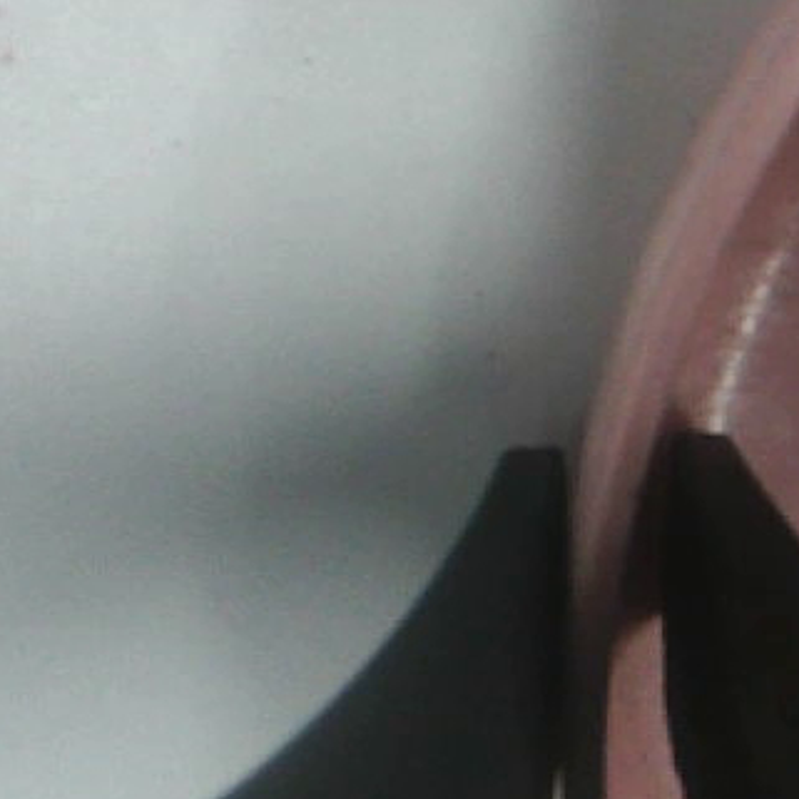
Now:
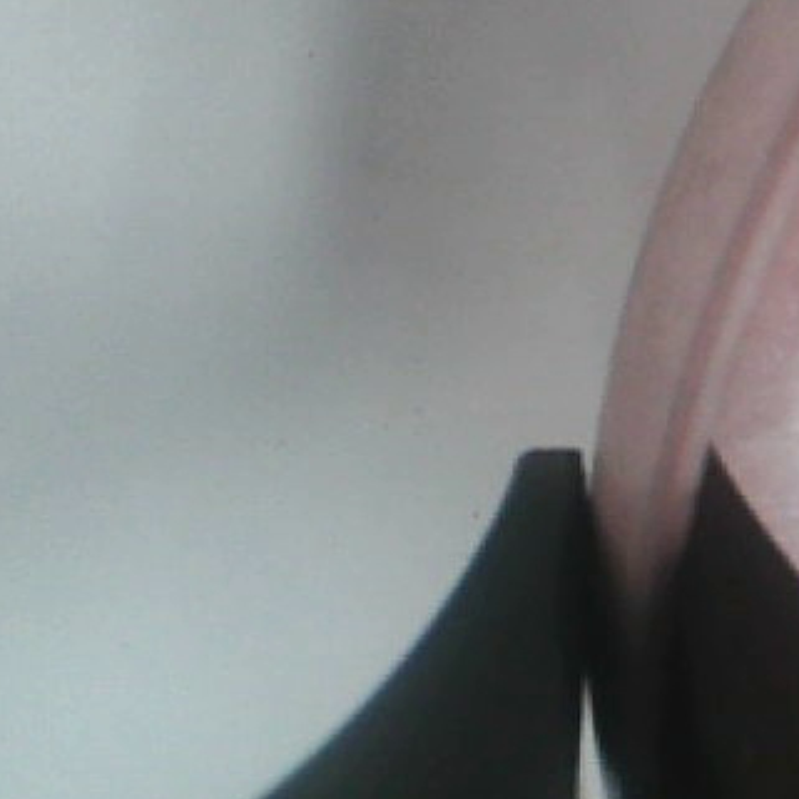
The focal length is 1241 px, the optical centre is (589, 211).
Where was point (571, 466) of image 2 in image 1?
on the gripper
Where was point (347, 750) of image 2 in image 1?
on the gripper
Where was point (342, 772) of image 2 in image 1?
on the gripper
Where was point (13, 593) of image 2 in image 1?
out of view
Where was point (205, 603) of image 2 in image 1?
out of view
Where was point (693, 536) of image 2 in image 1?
on the gripper
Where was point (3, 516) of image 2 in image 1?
out of view
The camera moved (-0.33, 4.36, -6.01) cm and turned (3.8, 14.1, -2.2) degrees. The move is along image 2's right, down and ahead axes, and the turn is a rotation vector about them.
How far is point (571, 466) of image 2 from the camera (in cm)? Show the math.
In image 1: it moves with the camera, so can't triangulate
Depth by eye ≈ 11.2 cm
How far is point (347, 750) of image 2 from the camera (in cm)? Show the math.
In image 1: it moves with the camera, so can't triangulate
Depth by eye ≈ 6.9 cm
